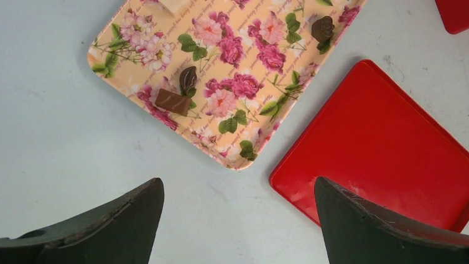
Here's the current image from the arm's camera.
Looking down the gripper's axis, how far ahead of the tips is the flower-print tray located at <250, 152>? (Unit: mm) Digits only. 114
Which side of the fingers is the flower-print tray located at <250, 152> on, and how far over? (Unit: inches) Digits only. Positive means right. +0.5
